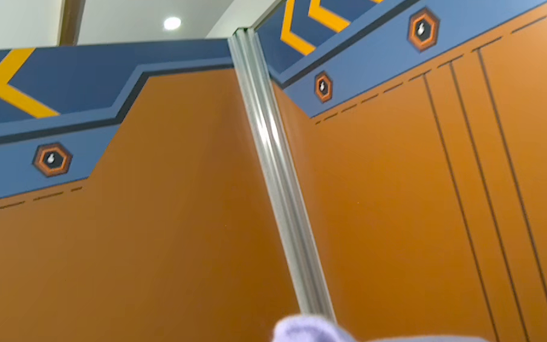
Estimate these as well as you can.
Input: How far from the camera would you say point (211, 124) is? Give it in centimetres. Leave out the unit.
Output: 70.7
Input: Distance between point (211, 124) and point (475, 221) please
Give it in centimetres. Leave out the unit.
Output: 44.3
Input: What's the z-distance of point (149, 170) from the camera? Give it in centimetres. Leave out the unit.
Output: 64.8
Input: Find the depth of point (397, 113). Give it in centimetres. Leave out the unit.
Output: 51.3
